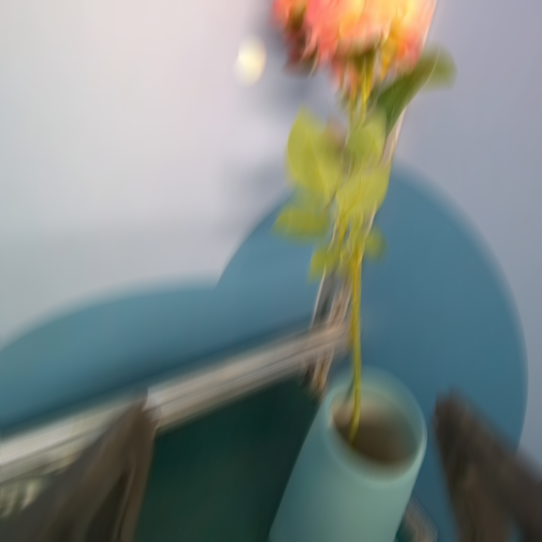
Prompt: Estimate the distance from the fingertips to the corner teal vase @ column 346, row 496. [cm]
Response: 16.1cm

